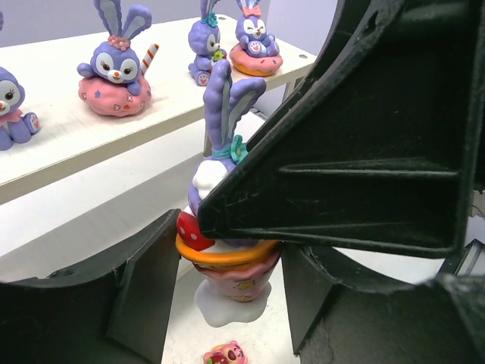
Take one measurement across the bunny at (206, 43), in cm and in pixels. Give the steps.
Real size ≈ 3.0 cm
Endpoints: (189, 43), (219, 43)
Size in pixels = 219 − 189 = 30 px
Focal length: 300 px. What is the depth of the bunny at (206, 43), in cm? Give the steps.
Depth = focal length × real size / size in pixels = 300 × 3.0 / 30 = 30.0 cm
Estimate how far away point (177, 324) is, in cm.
46.4
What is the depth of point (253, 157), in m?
0.091
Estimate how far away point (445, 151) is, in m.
0.073
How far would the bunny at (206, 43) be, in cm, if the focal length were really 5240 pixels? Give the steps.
Depth = focal length × real size / size in pixels = 5240 × 3.0 / 30 = 524.0 cm
